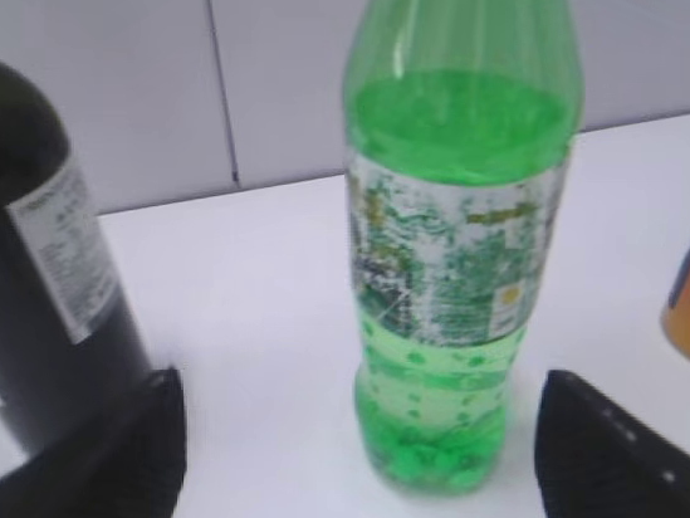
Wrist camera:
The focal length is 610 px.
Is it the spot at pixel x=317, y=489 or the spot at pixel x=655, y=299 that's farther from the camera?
The spot at pixel x=655, y=299
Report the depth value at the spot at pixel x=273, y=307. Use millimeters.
291mm
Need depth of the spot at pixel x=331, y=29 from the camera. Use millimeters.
354mm
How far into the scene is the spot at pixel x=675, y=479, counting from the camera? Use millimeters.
81mm
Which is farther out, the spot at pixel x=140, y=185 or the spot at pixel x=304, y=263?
The spot at pixel x=140, y=185
